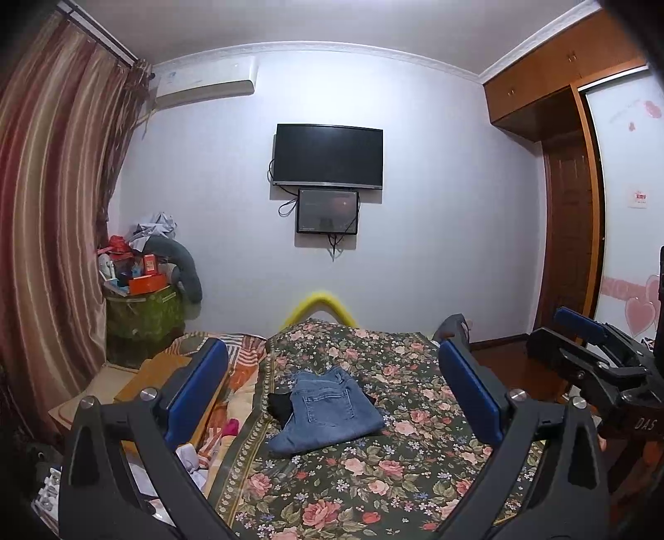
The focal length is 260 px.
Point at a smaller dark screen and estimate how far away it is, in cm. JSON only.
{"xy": [327, 211], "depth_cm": 162.0}
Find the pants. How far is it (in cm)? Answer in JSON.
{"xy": [327, 408], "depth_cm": 55.4}
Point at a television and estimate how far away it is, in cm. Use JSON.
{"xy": [327, 156], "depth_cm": 156.1}
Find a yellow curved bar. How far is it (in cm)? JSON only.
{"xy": [320, 300], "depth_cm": 175.3}
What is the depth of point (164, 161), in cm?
149.9
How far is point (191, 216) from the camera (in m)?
1.592
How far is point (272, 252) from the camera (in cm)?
169.9
